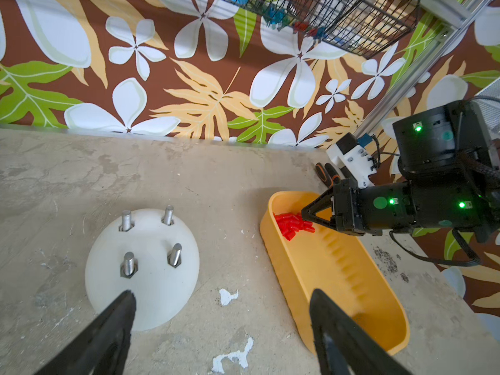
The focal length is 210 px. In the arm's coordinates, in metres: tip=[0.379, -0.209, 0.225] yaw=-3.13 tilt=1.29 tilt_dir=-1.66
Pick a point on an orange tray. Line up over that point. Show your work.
Orange tray: pixel (325, 259)
Going straight down, the gripper lands at: (163, 369)
Offset right in the image ~ 0.270 m
Offset up in the image ~ 0.160 m
Image right, in the arm's axes = (cos(yaw), sin(yaw)) = (cos(-3.13), sin(-3.13)) = (-1.000, -0.012)
Image up, in the arm's axes = (-sin(yaw), cos(yaw)) = (0.012, -1.000)
Move = offset right * image right + offset up * image up = 0.270 * (-1.000, -0.012) + 0.160 * (0.012, -1.000) = (-0.268, -0.163) m
New position = tip + move = (0.379, -0.209) + (-0.268, -0.163) = (0.111, -0.372) m
Distance to move = sqrt((-0.268)**2 + (-0.163)**2) = 0.314 m
Lined up already (within 0.02 m)? 0.314 >= 0.02, so no
